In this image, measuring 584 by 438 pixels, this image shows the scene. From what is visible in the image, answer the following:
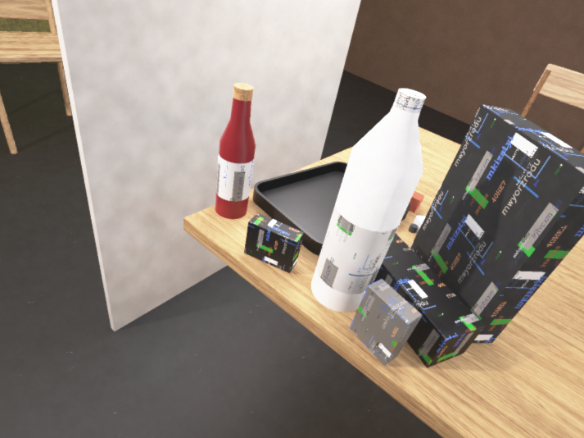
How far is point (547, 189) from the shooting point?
0.409m

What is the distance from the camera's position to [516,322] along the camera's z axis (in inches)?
22.94

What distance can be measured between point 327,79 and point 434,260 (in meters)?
0.977

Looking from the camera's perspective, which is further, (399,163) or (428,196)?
(428,196)

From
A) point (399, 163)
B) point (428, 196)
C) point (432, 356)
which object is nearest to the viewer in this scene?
point (399, 163)

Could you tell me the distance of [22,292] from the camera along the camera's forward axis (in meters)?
1.218

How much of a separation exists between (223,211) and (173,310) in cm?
75.1

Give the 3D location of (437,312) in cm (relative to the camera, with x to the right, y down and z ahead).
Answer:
(19.6, 12.5, 48.0)

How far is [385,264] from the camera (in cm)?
54.0

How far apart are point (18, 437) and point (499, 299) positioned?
1117mm

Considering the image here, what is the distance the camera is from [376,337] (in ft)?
1.544

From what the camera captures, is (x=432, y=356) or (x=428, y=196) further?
(x=428, y=196)

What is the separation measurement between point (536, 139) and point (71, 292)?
1377mm

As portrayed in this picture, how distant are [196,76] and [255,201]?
416mm

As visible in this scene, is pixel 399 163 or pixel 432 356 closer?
pixel 399 163

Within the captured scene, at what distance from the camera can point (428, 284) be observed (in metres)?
0.522

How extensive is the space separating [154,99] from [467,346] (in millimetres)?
817

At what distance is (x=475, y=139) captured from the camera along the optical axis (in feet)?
1.742

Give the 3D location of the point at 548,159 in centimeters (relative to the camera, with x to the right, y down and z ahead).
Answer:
(29.4, -6.8, 41.0)

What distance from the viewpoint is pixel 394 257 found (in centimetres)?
55.9

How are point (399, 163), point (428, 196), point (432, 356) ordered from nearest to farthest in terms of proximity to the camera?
point (399, 163), point (432, 356), point (428, 196)

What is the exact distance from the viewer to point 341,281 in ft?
1.641

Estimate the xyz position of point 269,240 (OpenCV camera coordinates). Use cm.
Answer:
(-3.5, 3.4, 56.2)
